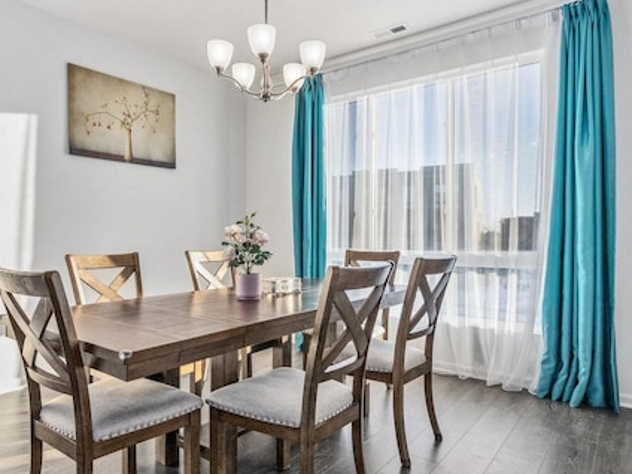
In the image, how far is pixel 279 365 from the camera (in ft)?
8.36

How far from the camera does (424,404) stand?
3078mm

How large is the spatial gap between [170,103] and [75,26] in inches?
39.2

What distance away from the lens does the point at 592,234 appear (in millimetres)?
3113

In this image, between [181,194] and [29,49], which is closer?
[29,49]

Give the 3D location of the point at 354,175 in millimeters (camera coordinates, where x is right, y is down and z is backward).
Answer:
(330, -558, -4321)

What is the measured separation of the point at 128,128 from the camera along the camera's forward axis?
393 centimetres

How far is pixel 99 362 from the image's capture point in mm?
1445

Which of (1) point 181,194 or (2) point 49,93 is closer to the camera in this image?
(2) point 49,93

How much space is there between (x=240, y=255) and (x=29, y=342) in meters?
1.03

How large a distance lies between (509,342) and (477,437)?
1.07 m

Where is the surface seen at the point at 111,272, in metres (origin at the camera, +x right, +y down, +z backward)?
(-1.71, 0.29, -3.83)

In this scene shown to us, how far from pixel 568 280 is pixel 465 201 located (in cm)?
89

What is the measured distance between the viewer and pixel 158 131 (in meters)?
4.18

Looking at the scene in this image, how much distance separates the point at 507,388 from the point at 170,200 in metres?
3.15

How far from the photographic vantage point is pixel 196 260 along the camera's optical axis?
3024 mm

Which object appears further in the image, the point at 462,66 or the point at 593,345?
the point at 462,66

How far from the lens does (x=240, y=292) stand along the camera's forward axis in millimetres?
2393

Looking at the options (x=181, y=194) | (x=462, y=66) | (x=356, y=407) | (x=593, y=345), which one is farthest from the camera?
(x=181, y=194)

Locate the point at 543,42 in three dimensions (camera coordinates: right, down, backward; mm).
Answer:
(1556, -1343, -3413)

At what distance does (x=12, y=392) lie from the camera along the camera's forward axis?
10.2ft

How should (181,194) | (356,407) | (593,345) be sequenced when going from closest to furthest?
(356,407)
(593,345)
(181,194)

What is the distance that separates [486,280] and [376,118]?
1.64 meters
